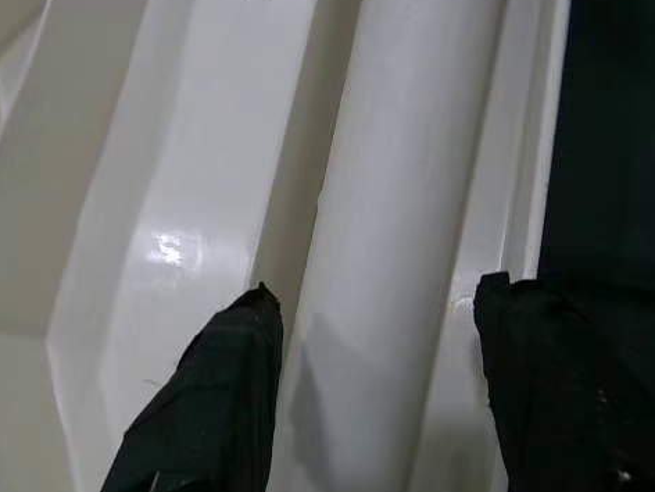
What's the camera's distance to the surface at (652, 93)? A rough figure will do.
Around 0.13 meters.
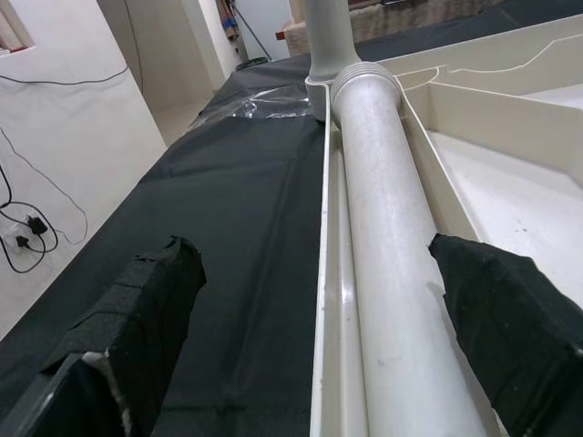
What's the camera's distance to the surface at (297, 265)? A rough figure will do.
Around 0.20 meters.
